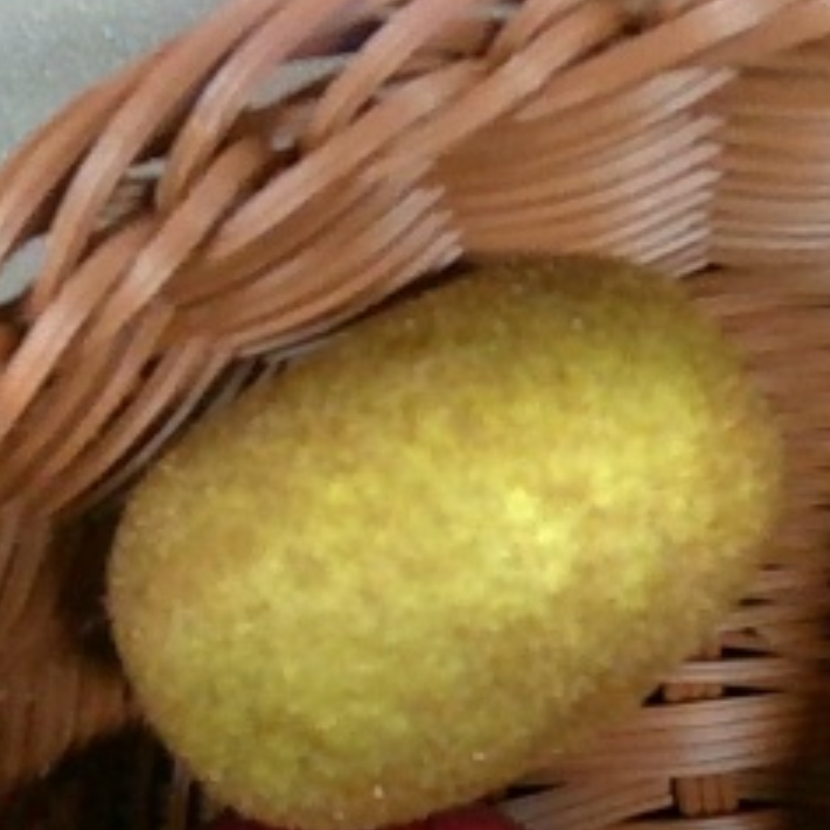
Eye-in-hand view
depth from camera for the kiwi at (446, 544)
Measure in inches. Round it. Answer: 4
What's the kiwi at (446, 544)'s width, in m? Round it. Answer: 0.04
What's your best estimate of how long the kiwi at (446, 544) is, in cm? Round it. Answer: 6
